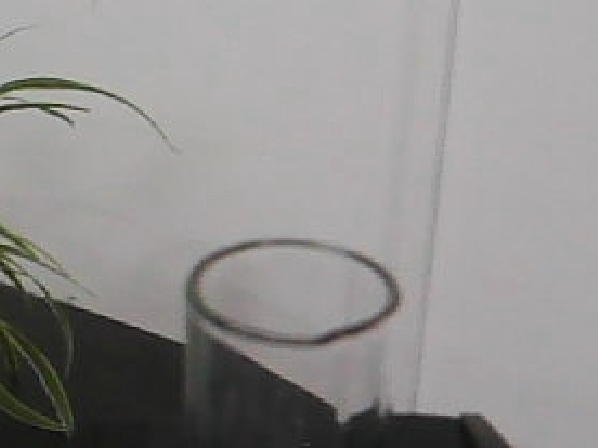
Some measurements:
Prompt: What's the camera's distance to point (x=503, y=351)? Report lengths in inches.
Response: roughly 35.2 inches

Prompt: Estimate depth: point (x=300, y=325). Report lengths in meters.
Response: roughly 0.108 meters

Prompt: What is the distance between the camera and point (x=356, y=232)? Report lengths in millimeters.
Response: roughly 944 millimeters

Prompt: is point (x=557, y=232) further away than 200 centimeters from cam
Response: no

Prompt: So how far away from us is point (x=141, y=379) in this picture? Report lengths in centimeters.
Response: roughly 100.4 centimeters

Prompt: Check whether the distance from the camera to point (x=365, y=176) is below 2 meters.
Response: yes

